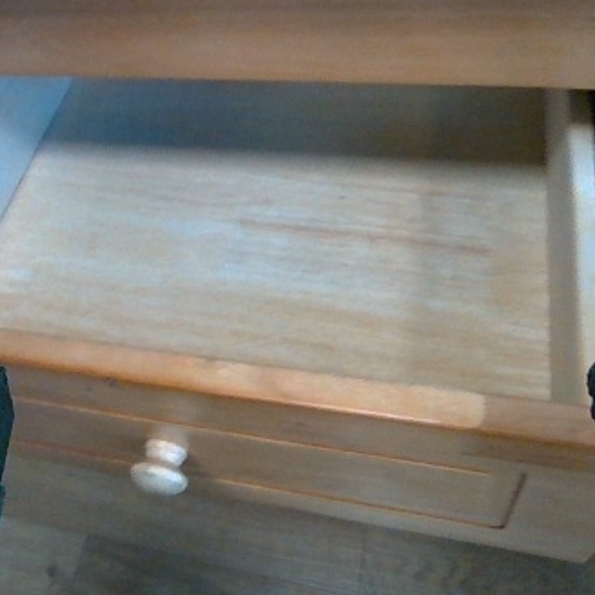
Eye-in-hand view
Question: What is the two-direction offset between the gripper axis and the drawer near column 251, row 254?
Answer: It's 0.001 m right and 0.158 m down in the gripper's frame.

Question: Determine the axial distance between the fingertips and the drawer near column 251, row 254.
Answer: That'd be 0.283 m.

